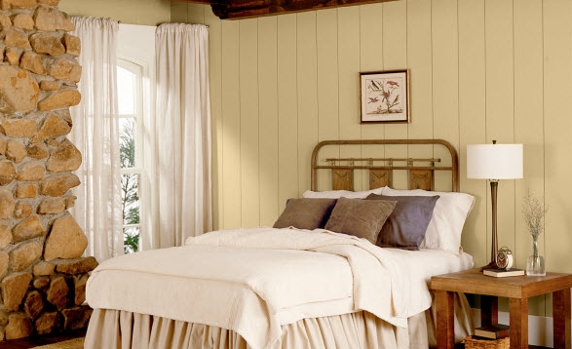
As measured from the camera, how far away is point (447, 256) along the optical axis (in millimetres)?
5082

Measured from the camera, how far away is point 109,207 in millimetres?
6340

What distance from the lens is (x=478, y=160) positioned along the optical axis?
4.86 m

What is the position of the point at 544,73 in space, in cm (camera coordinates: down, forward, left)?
(-65, 507, -165)

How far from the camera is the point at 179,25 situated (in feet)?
22.3

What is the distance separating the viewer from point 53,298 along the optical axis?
5.64 meters

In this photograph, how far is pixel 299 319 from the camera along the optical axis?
4.10 metres

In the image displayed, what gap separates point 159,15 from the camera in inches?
273

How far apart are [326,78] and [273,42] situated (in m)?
0.63

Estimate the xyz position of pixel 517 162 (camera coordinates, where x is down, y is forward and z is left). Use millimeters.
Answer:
(-74, 4824, -1414)

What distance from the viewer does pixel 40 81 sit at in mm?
5534

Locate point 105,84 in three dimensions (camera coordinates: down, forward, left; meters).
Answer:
(-0.72, 6.32, 1.45)

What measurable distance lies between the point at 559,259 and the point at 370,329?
1386 millimetres

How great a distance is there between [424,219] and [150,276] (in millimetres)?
1813

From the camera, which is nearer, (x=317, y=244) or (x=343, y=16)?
(x=317, y=244)

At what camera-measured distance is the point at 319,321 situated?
4.25m

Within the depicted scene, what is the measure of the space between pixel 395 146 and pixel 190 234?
2077mm

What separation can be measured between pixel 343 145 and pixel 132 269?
2.15 meters

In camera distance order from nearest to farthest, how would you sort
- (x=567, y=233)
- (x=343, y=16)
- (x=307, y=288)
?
(x=307, y=288) → (x=567, y=233) → (x=343, y=16)

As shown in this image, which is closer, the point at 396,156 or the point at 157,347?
the point at 157,347

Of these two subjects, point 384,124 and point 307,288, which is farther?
point 384,124

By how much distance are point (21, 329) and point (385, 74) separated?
315 centimetres

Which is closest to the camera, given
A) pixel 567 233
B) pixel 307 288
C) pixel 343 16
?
pixel 307 288
